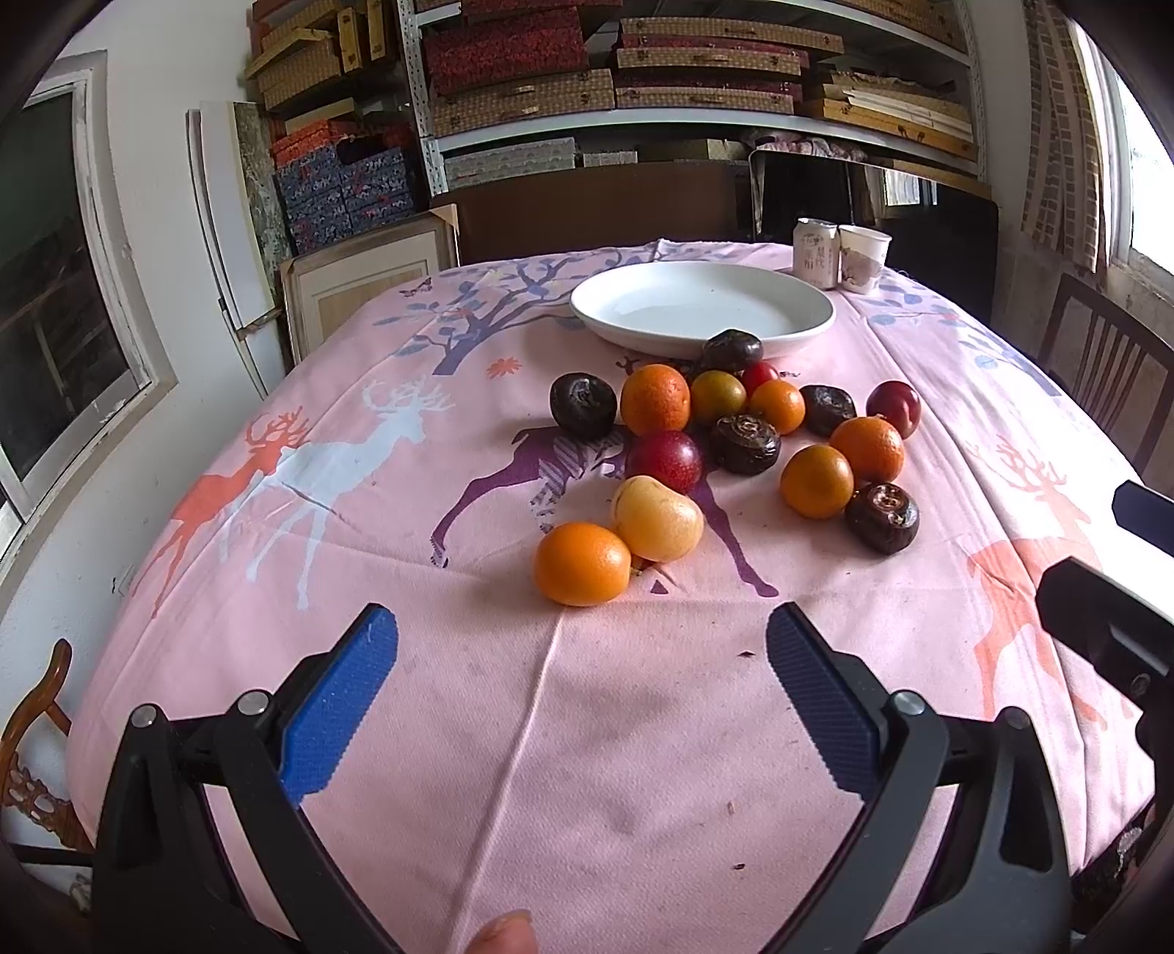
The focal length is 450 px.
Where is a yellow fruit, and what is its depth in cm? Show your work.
Position in the image: (580, 561)
Endpoints: (534, 564), (630, 564)
Span in the image = 630 − 534 = 96 px
True span ≈ 4.0 cm
Depth = focal length × true span / span in the image = 450 × 4.0 / 96 = 18.8 cm
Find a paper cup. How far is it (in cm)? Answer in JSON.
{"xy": [862, 246], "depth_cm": 42.9}
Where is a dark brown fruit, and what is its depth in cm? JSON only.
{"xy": [882, 514], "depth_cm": 18.4}
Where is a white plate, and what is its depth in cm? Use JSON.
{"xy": [662, 310], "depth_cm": 44.0}
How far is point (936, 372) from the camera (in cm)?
30.8
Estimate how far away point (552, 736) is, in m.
0.146
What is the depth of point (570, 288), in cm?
54.6
